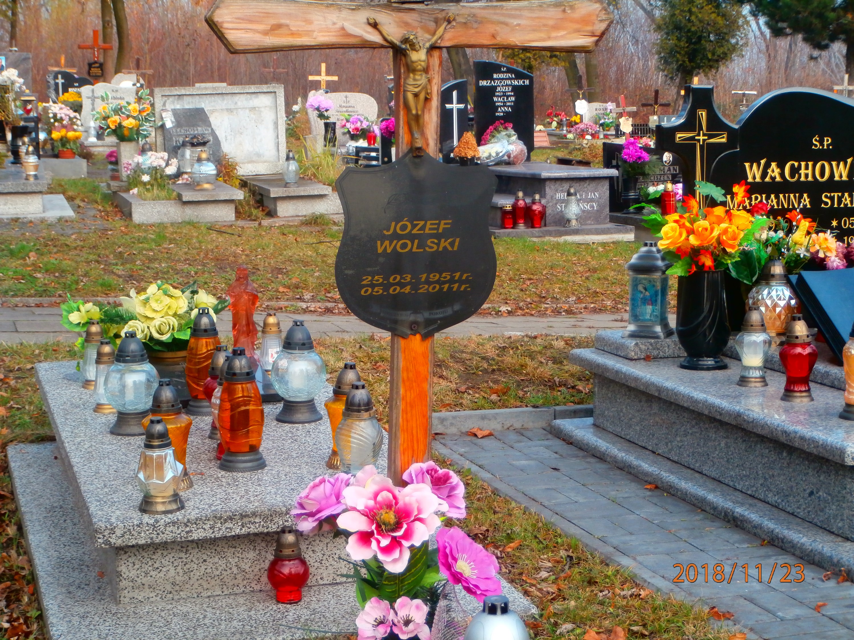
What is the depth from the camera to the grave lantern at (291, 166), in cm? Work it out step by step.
Opposite edges: (291, 150), (291, 186)
Physical size parallel to the image plane ≈ 26.9 cm
Size in pixels = 186 − 150 = 36 px
Focal length ≈ 1670 px
Depth = focal length × physical size ÷ size in pixels = 1670 × 26.9 ÷ 36 = 1247.9 cm
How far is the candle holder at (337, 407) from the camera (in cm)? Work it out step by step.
Opposite edges: (350, 361), (327, 466)
Physical size parallel to the image plane ≈ 27.1 cm
Size in pixels = √((350 − 327)² + (466 − 361)²) = 107 px
Depth = focal length × physical size ÷ size in pixels = 1670 × 27.1 ÷ 107 = 423.0 cm
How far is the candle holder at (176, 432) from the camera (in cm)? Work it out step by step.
Opposite edges: (164, 378), (183, 490)
Physical size parallel to the image plane ≈ 27.2 cm
Size in pixels = √((183 − 164)² + (490 − 378)²) = 114 px
Depth = focal length × physical size ÷ size in pixels = 1670 × 27.2 ÷ 114 = 398.5 cm
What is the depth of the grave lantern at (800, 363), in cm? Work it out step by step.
Opposite edges: (801, 315), (792, 402)
Physical size parallel to the image plane ≈ 24.3 cm
Size in pixels = √((801 − 792)² + (402 − 315)²) = 87 px
Depth = focal length × physical size ÷ size in pixels = 1670 × 24.3 ÷ 87 = 466.4 cm
